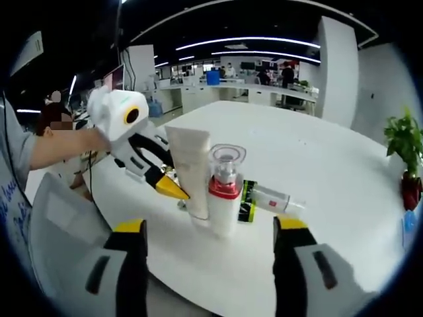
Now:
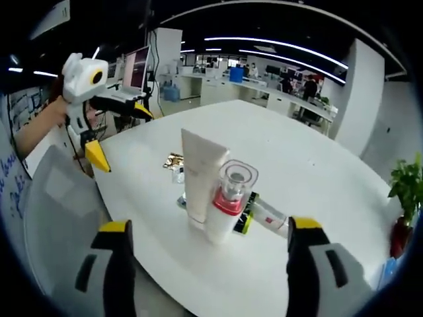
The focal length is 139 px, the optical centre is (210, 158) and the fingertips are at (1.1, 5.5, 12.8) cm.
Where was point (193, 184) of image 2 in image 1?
[187, 180]
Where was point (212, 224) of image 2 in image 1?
[215, 216]
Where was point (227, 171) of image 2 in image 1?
[214, 154]
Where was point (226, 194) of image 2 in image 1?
[219, 177]
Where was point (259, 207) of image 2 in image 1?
[260, 193]
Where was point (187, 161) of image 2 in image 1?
[177, 157]
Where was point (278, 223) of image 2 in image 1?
[282, 205]
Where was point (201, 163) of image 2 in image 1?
[190, 154]
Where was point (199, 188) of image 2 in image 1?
[194, 182]
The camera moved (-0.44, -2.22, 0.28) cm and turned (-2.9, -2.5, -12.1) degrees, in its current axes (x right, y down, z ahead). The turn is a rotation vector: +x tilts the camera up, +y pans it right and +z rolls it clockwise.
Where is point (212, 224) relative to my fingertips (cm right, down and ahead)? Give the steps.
Same point in image 1: (215, 216)
Lens distortion: too large to triangulate
Depth ≈ 18.2 cm
Right of the camera ≈ 0.3 cm
Down from the camera ≈ 9.5 cm
Offset = (right, down, depth) - fingertips = (0.3, 9.5, 18.2) - (1.1, 5.5, 12.8) = (-0.8, 4.0, 5.4) cm
If I closed now, would that point be between the fingertips? no
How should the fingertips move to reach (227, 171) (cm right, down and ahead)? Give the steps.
Same point in image 1: (214, 154)
Lens distortion: small
With the camera's turn undone = (214, 154) rotated by (2.9, 2.5, 12.1) degrees = (222, 149)
Parallax in y = 149 - 171 = -22 px
Pixels from centre = 149 - 158 = -9 px
Depth = (focal length × move down - pixels from centre × move ahead) / parallax = (139 × (-2.22) - (-9) × 0.28) / (-22) = (-308.58 - (-2.52)) / (-22) = -306.06 / (-22) = 13.9 cm
Right of the camera = (x - centre x) × depth / focal length = (227 - 210) × 13.9 / 139 = 1.7 cm
Down from the camera = (y - centre y) × depth / focal length = (171 - 158) × 13.9 / 139 = 1.3 cm
Offset = (right, down, depth) - fingertips = (1.7, 1.3, 13.9) - (1.1, 5.5, 12.8) = (0.6, -4.2, 1.1) cm
If I closed now, would that point be between the fingertips? no
